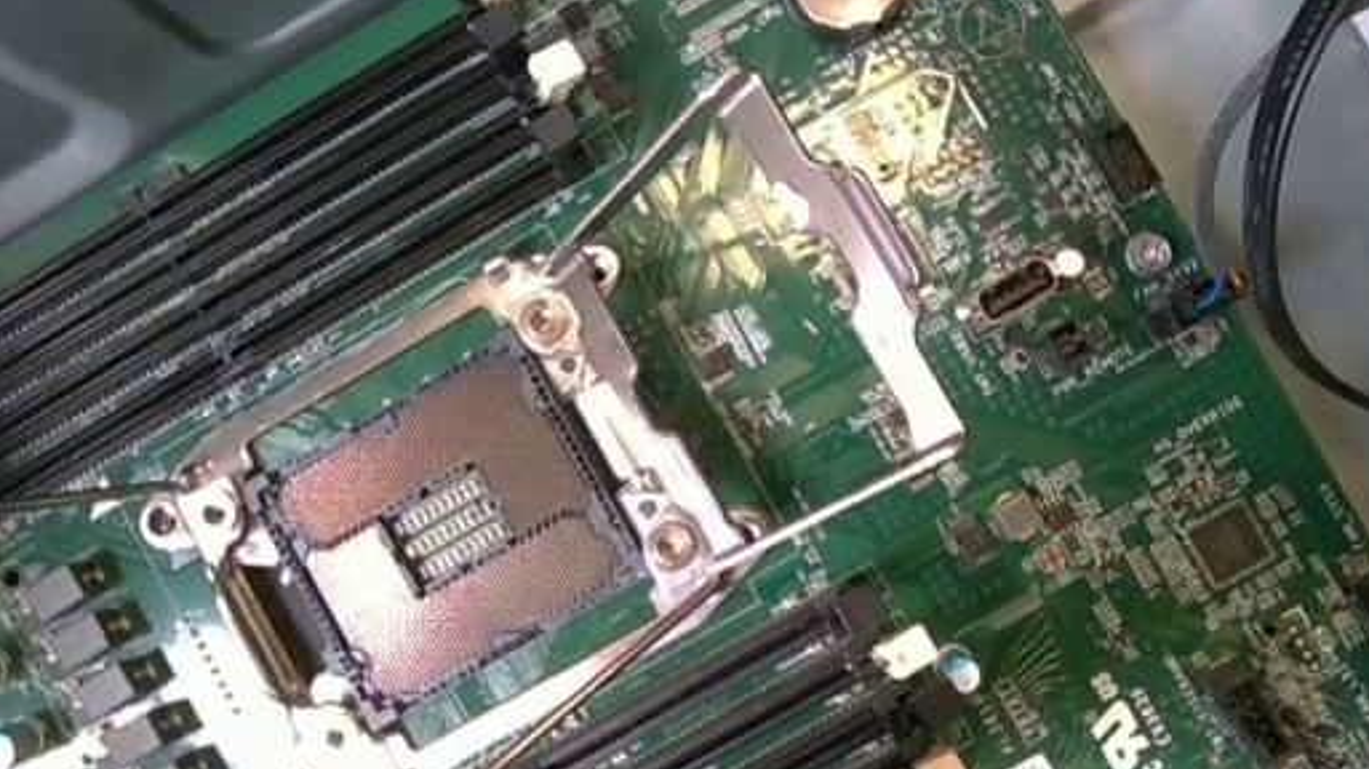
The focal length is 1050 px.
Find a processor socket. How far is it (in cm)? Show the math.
Position in the image: (446, 516)
Opposite edges: (307, 604), (589, 452)
Span in pixels = sqrt((589 - 307)**2 + (604 - 452)**2) = 320 px
Actual span ~ 6.0 cm
Depth = focal length * actual span / span in pixels = 1050 * 6.0 / 320 = 19.7 cm
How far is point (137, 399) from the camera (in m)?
0.196
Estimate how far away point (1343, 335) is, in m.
0.202
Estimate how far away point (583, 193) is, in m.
0.194
